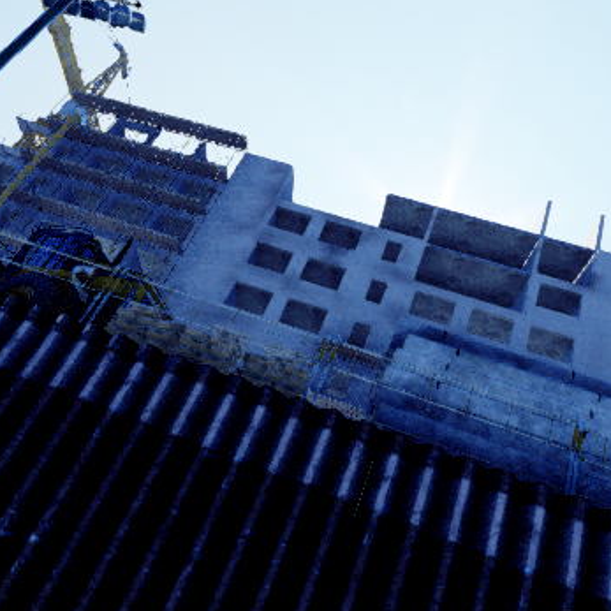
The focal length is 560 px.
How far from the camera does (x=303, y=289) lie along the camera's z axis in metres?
40.3

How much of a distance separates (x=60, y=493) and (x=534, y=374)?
7.61 meters

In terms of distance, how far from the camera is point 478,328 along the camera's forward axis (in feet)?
139

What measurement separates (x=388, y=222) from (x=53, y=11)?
35.7 m

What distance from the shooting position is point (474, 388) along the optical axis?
349 inches

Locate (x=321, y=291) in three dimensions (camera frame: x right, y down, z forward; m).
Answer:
(1.01, -0.78, 40.29)

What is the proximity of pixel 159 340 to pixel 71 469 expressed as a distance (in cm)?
319

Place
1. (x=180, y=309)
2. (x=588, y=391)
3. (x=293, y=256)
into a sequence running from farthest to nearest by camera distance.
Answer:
(x=293, y=256) → (x=180, y=309) → (x=588, y=391)

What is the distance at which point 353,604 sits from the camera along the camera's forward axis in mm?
6489

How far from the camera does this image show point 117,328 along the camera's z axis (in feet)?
33.0

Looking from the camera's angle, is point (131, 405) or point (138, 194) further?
point (138, 194)

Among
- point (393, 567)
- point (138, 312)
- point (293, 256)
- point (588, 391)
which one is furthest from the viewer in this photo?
point (293, 256)

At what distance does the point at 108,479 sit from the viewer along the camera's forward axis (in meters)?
7.22

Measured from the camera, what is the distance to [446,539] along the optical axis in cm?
707

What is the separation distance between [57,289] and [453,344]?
807 centimetres

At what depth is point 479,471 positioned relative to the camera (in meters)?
7.80

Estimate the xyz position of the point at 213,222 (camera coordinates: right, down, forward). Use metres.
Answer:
(-7.05, -6.04, 43.74)

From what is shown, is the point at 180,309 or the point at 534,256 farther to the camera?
the point at 534,256

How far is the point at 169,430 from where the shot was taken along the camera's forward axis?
776 cm

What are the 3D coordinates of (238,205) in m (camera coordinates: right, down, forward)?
(-5.31, -7.50, 45.02)

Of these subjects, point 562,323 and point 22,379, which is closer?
point 22,379

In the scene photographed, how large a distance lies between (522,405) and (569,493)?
151 cm

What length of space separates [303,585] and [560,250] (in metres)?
43.6
